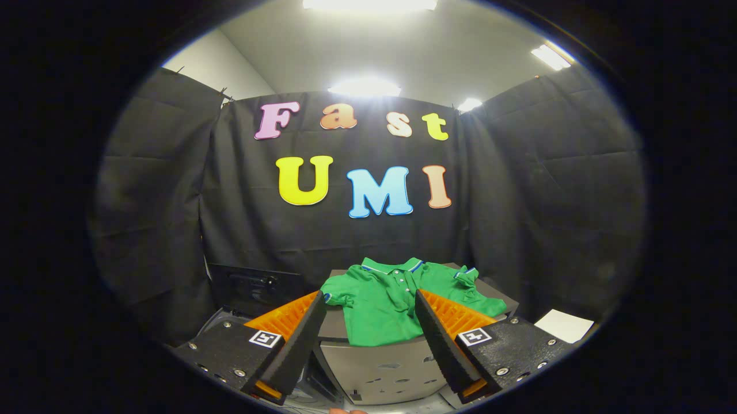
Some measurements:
What's the depth to the dark panel at x=253, y=287 in centimetres? Roughly is fine. 46
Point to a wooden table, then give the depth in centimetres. wooden table not found
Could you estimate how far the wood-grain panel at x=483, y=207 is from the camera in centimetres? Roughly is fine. no wood-grain panel visible
